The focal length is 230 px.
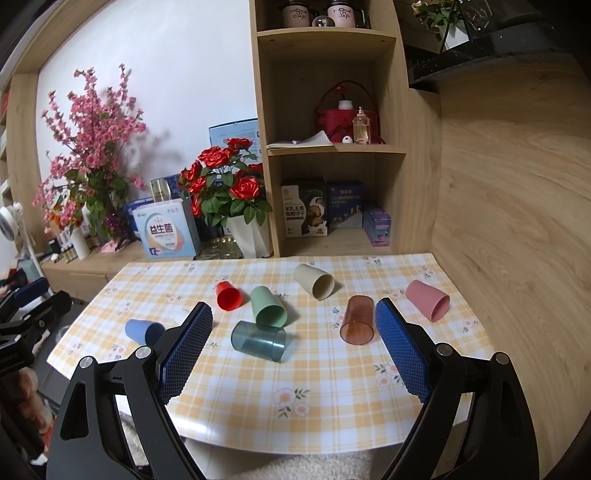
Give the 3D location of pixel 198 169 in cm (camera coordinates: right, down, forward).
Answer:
(-28.9, -23.7, 64.1)

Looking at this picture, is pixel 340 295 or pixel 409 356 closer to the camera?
pixel 409 356

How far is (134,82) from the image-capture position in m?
0.77

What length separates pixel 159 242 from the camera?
869 mm

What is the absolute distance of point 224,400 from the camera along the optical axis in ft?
1.09

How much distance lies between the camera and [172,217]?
81.3cm

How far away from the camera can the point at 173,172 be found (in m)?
1.02

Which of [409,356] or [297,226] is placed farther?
[297,226]

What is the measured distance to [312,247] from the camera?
0.87 metres

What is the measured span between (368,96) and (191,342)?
3.209ft

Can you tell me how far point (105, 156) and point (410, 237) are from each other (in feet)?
4.73

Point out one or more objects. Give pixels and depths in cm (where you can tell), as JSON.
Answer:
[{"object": "teal cup", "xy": [259, 340], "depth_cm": 39.0}, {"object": "wooden wall", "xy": [517, 222]}]

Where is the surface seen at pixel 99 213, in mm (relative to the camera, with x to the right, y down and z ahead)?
(-1086, -180, 942)

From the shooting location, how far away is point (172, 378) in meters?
0.07

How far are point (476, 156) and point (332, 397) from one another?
2.031 ft

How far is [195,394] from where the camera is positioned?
1.106 ft

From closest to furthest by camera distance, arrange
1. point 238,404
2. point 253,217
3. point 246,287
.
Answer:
point 238,404
point 246,287
point 253,217

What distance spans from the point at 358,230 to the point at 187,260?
0.73 metres
